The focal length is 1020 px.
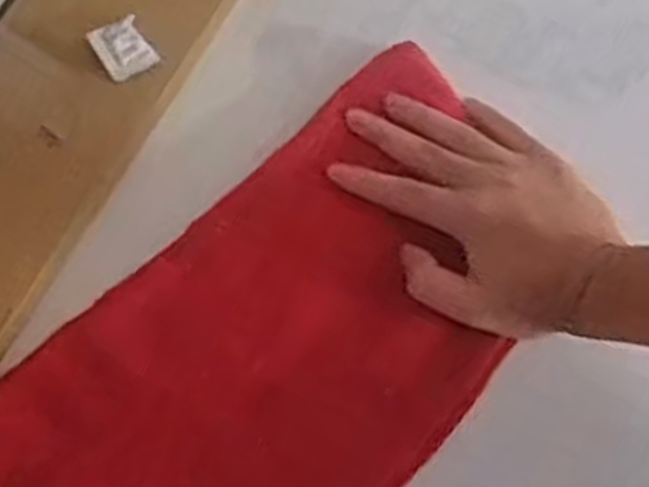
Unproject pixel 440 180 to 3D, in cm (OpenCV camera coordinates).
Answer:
(6.2, -3.5, 57.3)

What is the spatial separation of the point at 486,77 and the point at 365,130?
86 millimetres

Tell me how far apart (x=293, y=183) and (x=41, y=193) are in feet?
0.459

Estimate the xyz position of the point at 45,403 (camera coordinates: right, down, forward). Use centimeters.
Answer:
(-14.7, 8.5, 52.9)

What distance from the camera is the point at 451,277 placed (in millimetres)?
560

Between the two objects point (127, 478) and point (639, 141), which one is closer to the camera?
point (127, 478)

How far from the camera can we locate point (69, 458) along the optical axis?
20.79 inches

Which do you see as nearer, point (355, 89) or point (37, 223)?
point (37, 223)

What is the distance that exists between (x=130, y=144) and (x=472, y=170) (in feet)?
0.612

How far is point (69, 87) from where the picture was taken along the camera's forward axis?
0.539 m

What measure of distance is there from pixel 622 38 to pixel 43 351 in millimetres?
389

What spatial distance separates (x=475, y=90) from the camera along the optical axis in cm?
61.7

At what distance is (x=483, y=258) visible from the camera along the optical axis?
554 millimetres

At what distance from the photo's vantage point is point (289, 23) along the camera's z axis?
0.599 metres

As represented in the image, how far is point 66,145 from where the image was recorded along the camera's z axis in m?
0.538

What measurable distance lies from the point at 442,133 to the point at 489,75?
6.2 cm

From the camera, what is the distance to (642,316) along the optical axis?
0.523 metres

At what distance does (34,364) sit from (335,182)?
19.3cm

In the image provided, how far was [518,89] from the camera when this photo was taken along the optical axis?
2.041 ft

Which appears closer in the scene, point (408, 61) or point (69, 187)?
point (69, 187)

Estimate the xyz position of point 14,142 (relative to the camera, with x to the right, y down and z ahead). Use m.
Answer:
(-0.165, -0.054, 0.529)
